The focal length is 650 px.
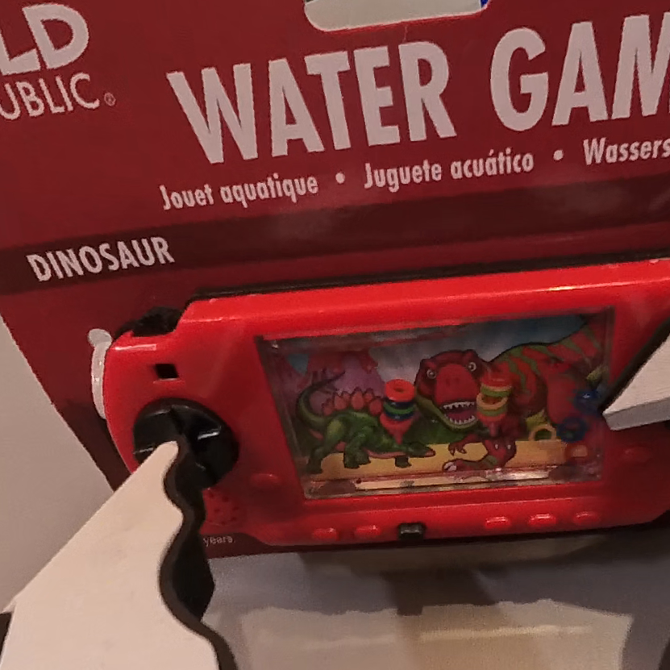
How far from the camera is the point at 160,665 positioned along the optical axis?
7.5cm

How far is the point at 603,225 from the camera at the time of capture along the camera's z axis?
0.13m

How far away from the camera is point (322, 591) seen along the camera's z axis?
0.18 m

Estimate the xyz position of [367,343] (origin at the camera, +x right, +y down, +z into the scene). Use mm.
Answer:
(8, 3, 136)

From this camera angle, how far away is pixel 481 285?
0.13 metres

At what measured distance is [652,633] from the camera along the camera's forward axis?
14.9 centimetres

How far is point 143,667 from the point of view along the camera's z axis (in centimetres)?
7.5

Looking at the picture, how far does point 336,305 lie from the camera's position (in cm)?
13.5

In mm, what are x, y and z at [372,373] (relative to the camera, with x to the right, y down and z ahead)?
(9, 9, 140)

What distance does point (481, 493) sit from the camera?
0.15 metres

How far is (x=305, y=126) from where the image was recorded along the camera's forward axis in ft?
0.44
